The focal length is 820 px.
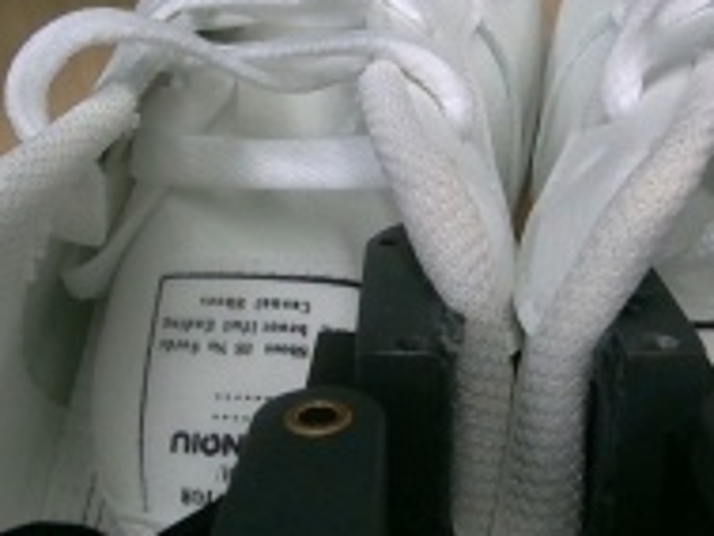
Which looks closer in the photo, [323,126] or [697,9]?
[697,9]

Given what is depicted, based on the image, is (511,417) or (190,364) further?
(190,364)

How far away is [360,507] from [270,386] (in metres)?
0.06

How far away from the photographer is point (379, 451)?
0.223 feet

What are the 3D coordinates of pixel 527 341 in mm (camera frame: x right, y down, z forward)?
(18, 8, 88)

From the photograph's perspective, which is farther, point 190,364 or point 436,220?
point 190,364

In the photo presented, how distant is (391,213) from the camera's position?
12.9 centimetres

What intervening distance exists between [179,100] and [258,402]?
0.06 meters

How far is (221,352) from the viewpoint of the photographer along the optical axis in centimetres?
12.2

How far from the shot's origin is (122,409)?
0.13 m

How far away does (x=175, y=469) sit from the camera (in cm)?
11.6

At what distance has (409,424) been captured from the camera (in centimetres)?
8.0

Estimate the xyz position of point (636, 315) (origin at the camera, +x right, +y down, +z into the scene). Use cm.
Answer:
(3.0, 0.5, 8.5)

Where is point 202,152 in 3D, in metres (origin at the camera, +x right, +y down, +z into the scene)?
(-0.027, -0.020, 0.147)

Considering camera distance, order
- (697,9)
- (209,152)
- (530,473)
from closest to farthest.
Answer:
(530,473)
(697,9)
(209,152)

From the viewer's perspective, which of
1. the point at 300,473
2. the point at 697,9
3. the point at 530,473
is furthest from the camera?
the point at 697,9

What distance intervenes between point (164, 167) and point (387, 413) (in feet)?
0.27

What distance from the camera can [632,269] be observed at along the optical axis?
8.6 cm

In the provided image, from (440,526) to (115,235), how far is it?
0.275ft

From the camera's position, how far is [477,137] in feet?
0.40

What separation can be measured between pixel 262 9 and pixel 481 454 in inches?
3.98

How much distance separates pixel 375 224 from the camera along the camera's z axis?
0.425 ft
